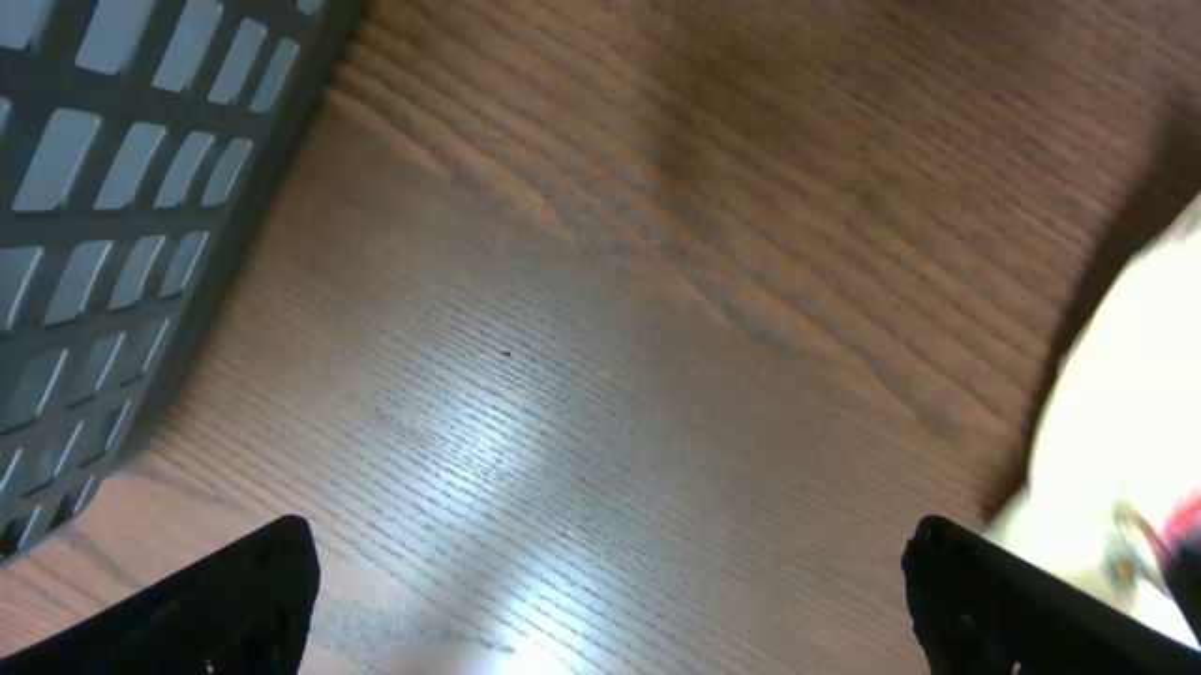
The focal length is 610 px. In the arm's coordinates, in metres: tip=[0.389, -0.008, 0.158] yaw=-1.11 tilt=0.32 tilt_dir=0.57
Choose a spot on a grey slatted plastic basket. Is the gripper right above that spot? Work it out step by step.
Grey slatted plastic basket: pixel (160, 90)
Going straight down, the gripper lands at: (617, 364)
Offset right in the image ≈ -0.116 m
Offset up in the image ≈ 0.088 m
Image right, in the arm's axes = (cos(yaw), sin(yaw)) = (cos(-1.11), sin(-1.11)) = (0.445, -0.896)
Image up, in the arm's axes = (-sin(yaw), cos(yaw)) = (0.896, 0.445)
Move = offset right · image right + offset up · image up = -0.116 · (0.445, -0.896) + 0.088 · (0.896, 0.445) = (0.027, 0.143) m
New position = tip + move = (0.389, -0.008) + (0.027, 0.143) = (0.416, 0.135) m
Distance to move = √(0.027² + 0.143²) = 0.146 m
Lined up (within 0.02 m)? 0.146 ≥ 0.02, so no
